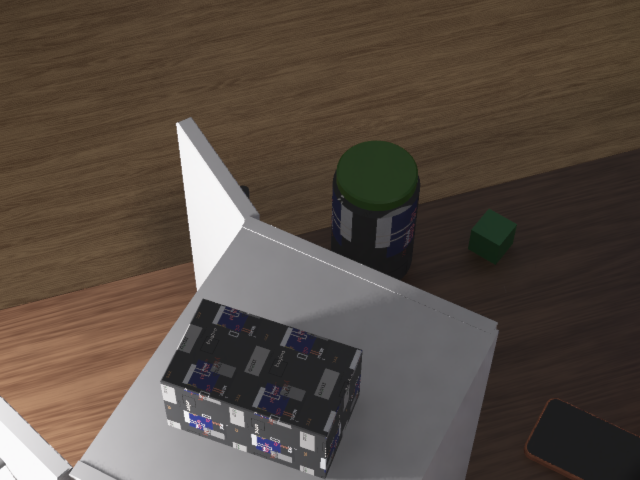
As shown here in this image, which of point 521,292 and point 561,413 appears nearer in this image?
point 561,413

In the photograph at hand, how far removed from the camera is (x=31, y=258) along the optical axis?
2.485 meters

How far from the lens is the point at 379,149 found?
124.4 centimetres

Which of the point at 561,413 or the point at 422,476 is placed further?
the point at 561,413

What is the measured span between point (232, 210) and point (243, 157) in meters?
1.603

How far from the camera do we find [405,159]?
4.058 ft

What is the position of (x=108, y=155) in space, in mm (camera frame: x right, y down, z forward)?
(-432, -173, 2637)

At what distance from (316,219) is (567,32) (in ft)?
2.494

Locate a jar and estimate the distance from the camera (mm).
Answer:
(376, 207), 1212 mm

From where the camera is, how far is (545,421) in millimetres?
1227

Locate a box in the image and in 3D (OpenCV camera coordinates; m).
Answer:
(262, 387), at (-0.038, 0.099, 0.864)

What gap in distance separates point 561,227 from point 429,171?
1.254 m

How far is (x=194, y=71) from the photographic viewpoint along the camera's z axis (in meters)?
2.777

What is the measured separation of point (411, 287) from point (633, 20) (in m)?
2.061

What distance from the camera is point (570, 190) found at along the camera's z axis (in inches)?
55.21

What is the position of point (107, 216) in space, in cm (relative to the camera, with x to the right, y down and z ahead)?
(-41.9, -4.6, 254.6)

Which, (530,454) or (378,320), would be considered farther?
(530,454)

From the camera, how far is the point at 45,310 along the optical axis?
4.285 feet

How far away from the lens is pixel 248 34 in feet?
9.328
